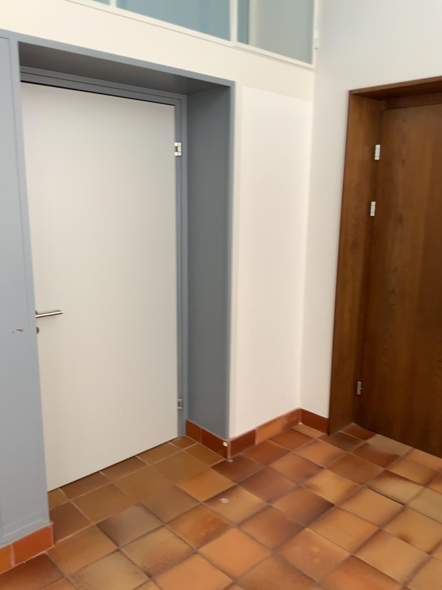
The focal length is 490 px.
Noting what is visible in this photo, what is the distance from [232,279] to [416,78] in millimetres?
1456

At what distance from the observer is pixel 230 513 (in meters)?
2.47

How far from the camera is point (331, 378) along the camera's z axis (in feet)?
10.7

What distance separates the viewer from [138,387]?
3.01 meters

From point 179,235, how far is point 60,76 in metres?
1.09

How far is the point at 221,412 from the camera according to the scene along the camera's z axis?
305 cm

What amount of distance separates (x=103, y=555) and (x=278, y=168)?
7.48 feet

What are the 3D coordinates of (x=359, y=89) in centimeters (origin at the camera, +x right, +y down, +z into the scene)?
(81, -115, 284)

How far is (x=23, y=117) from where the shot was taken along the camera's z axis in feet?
7.36

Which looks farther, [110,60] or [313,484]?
[313,484]

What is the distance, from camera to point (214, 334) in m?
2.98

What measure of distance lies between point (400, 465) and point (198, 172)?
2124mm

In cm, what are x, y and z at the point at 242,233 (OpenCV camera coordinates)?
(13, -33, 287)

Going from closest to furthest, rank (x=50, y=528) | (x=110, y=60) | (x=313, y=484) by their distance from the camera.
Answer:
1. (x=110, y=60)
2. (x=50, y=528)
3. (x=313, y=484)

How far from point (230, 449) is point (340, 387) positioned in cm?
86

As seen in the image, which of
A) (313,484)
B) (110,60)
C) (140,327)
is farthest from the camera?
(140,327)

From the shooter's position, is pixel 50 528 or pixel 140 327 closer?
pixel 50 528

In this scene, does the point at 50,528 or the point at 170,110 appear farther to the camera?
the point at 170,110

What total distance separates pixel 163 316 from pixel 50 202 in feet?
3.27

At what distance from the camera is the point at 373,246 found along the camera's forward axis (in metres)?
3.20

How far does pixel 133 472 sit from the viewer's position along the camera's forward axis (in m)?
2.83

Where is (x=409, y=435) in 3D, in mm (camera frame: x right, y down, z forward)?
(1218, 943, 3131)

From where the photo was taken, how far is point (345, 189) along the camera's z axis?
2996 millimetres
